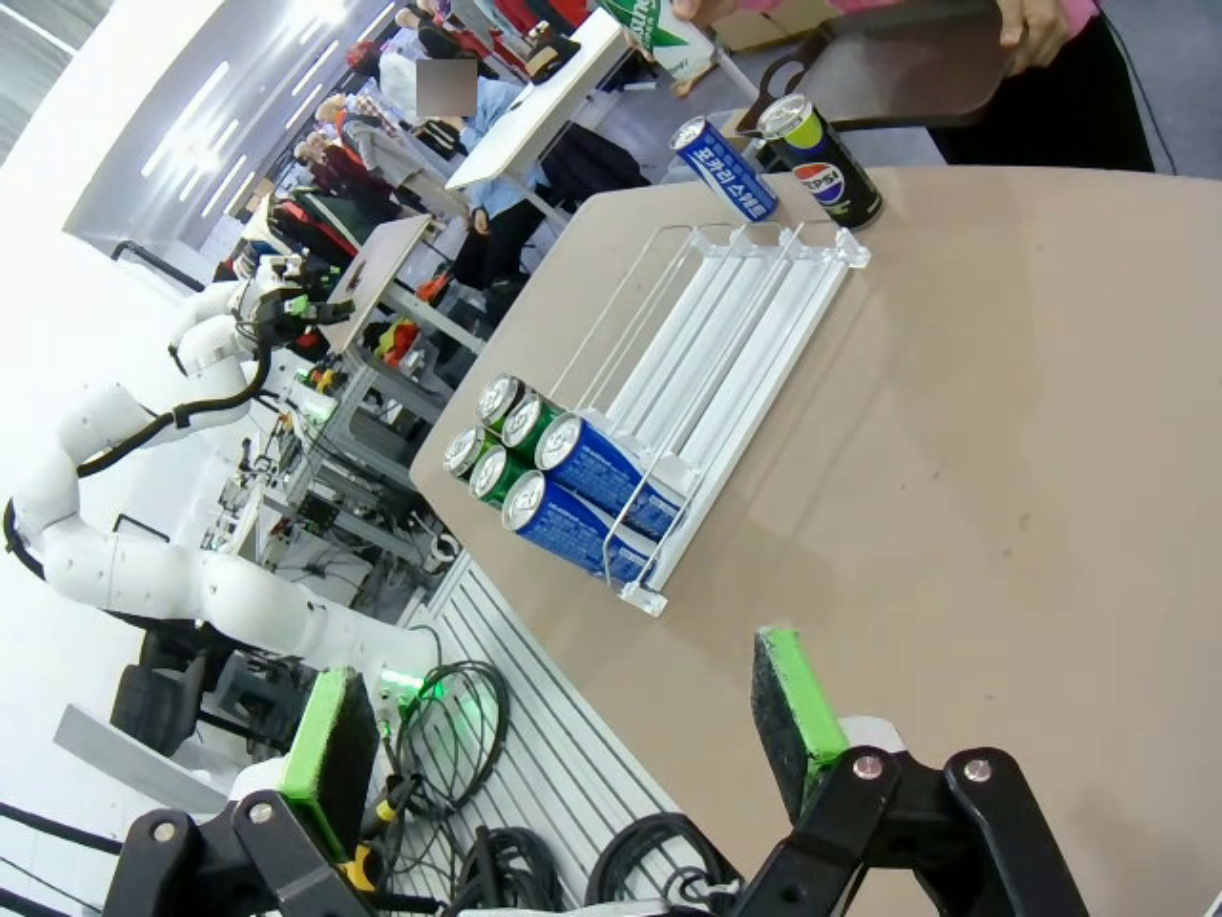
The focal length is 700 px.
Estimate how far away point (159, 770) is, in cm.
124.4
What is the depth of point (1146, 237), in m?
0.367
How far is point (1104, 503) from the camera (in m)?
0.344
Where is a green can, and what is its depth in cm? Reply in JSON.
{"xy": [499, 469], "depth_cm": 56.8}
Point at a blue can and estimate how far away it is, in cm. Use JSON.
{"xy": [545, 514], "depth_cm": 52.2}
